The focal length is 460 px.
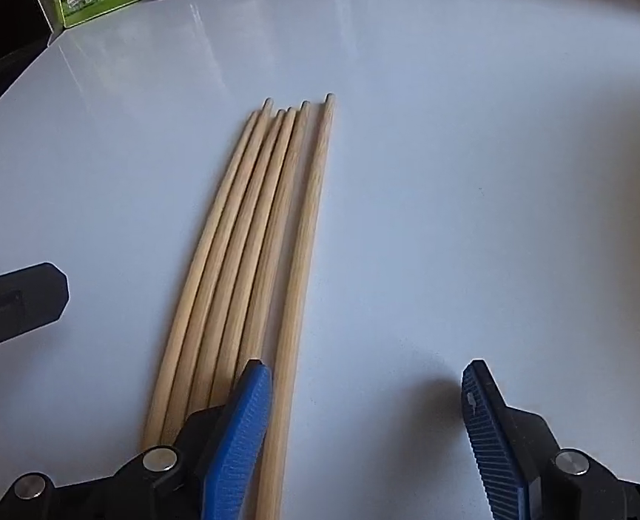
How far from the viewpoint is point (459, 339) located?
13.1 centimetres

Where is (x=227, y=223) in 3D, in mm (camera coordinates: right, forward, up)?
(-36, 173, 14)

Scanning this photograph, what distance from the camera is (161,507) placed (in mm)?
69

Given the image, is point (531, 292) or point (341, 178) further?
point (341, 178)

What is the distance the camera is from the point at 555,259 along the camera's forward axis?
0.141m

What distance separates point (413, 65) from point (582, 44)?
0.117 meters

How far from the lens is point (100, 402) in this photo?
140mm

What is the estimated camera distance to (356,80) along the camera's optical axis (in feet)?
0.757

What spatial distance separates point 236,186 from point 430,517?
0.143m

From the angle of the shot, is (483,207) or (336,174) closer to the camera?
(483,207)

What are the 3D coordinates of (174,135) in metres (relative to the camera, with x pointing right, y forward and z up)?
(-0.079, 0.230, 0.066)

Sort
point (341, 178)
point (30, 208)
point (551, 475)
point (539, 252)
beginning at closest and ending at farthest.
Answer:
point (551, 475) < point (539, 252) < point (341, 178) < point (30, 208)

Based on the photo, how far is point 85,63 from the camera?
34.7 cm

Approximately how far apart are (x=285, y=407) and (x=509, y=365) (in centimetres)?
6.7

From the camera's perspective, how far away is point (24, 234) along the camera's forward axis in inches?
8.23

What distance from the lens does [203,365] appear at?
137 millimetres

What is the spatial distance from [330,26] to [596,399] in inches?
10.79

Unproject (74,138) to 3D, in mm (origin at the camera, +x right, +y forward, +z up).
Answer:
(-162, 258, 79)

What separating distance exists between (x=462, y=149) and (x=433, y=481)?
13.4 centimetres

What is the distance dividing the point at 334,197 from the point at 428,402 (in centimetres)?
8.9

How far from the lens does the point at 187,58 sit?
0.293 metres

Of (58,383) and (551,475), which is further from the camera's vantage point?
(58,383)

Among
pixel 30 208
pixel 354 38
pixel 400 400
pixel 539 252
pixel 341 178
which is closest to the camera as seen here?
pixel 400 400
